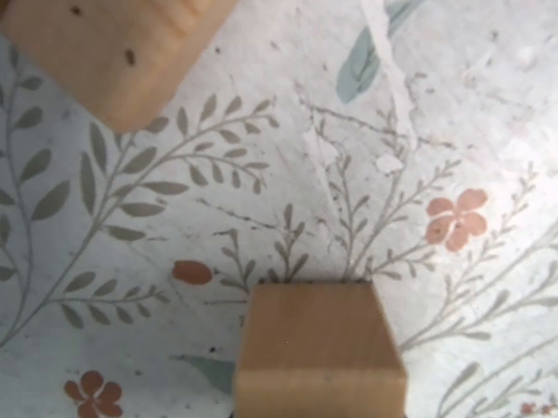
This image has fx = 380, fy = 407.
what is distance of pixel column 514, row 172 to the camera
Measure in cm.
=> 7.8 centimeters
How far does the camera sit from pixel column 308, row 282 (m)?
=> 0.092 meters
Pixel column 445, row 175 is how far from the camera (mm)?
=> 80 millimeters
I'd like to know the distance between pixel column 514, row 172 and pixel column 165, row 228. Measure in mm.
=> 78 millimeters
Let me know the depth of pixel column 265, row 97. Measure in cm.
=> 8.0 centimeters
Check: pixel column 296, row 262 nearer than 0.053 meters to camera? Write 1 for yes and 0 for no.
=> 0
